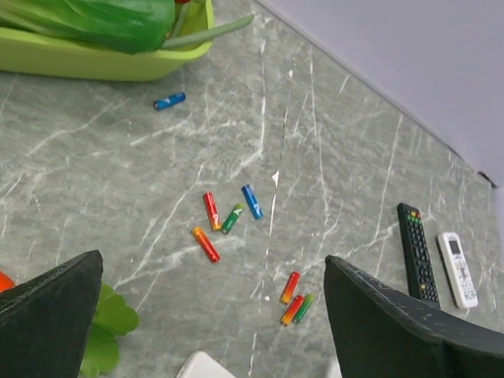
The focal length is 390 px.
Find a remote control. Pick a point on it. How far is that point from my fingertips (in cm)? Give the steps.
Where the fingertips would meet: pixel (213, 263), depth: about 14.9 cm
Remote control: pixel (457, 268), depth: about 65.4 cm
Ahead = object depth - fingertip depth = 65.4 - 14.9 = 50.5 cm
Right of the fingertips: about 39.6 cm
Down from the fingertips: about 7.0 cm
Straight-line distance = sqrt(ahead^2 + right^2 + down^2) = sqrt(50.5^2 + 39.6^2 + 7.0^2) = 64.6 cm
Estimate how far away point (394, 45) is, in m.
0.663
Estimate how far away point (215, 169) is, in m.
0.465
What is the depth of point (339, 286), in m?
0.130
